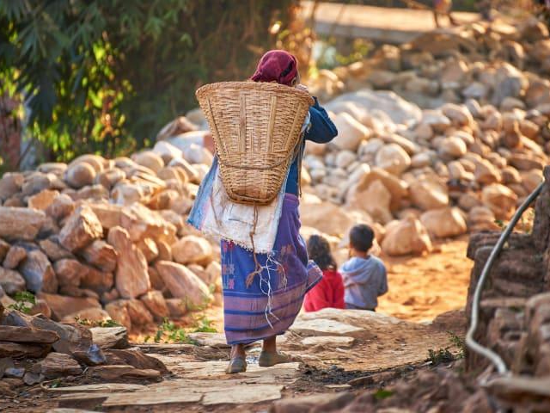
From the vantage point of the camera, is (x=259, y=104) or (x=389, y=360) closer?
(x=259, y=104)

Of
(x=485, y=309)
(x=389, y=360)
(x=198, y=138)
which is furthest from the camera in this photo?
(x=198, y=138)

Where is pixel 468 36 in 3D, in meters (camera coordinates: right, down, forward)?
(3.18, -2.78, 31.81)

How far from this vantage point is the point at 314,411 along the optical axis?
6.03 m

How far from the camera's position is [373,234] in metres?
13.5

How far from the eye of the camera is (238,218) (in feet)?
29.4

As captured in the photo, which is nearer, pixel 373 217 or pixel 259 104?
pixel 259 104

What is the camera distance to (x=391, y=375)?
8052 mm

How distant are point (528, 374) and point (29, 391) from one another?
11.6ft

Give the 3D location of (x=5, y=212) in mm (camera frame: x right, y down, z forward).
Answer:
(-2091, 43, 15077)

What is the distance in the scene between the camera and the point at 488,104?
93.4 ft

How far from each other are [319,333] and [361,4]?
79.8ft

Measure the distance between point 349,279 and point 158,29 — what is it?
988 cm

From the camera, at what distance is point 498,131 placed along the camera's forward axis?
84.5ft

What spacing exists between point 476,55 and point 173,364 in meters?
22.2

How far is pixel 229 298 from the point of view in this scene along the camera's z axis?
9.23m

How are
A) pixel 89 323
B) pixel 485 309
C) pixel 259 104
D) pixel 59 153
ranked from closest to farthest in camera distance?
pixel 485 309 < pixel 259 104 < pixel 89 323 < pixel 59 153

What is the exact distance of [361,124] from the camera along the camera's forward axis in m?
24.1

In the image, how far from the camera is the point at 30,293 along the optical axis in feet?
45.6

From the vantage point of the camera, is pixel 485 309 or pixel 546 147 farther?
pixel 546 147

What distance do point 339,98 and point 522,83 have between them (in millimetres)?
3309

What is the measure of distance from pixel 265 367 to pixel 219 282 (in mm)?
7236

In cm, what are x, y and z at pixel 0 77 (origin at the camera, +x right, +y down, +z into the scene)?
(-337, -158, 2387)
